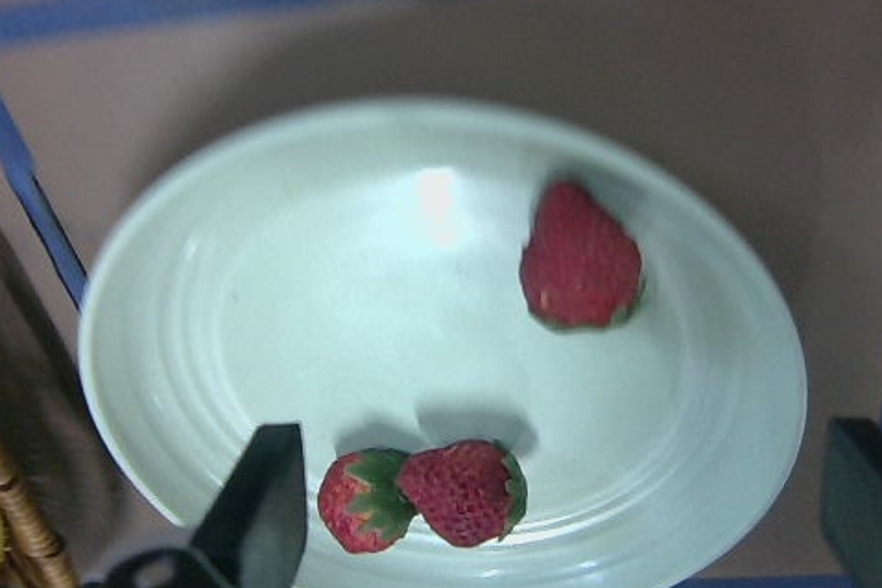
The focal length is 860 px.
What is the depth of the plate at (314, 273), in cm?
22.1
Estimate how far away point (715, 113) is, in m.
0.203
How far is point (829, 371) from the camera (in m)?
0.252
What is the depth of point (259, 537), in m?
0.116
